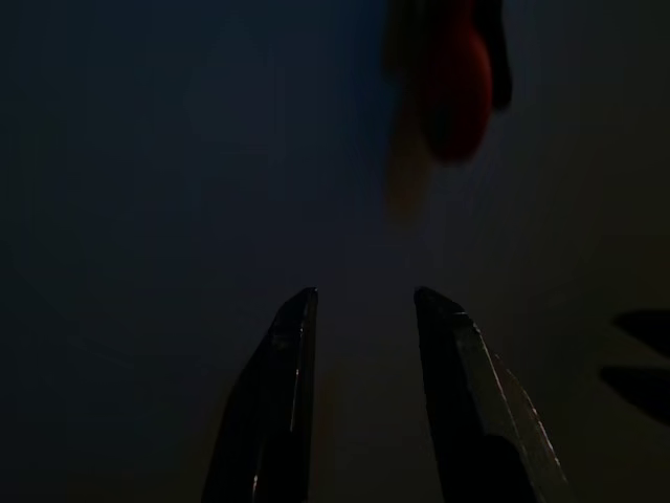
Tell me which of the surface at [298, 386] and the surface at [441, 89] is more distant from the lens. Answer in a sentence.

The surface at [441, 89] sits farther back.

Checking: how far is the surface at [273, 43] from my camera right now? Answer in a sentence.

Its depth is about 0.130 meters.

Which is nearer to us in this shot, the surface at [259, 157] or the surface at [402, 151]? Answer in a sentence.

The surface at [259, 157] is the nearer one.

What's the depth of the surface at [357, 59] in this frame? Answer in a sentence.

Its depth is about 0.143 meters.

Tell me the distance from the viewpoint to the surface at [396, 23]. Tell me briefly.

Estimated at 0.145 meters.

